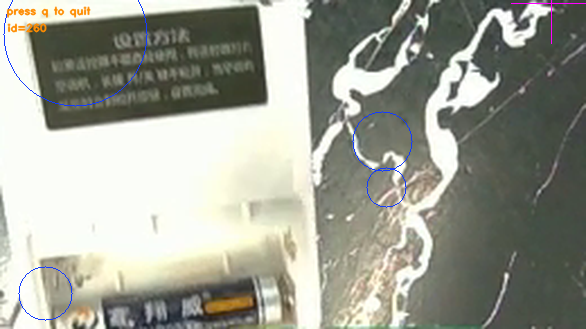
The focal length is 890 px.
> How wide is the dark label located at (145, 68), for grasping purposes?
about 1.7 centimetres
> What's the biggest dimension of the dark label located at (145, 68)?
about 3.7 centimetres
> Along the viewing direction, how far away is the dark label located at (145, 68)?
about 14.4 centimetres
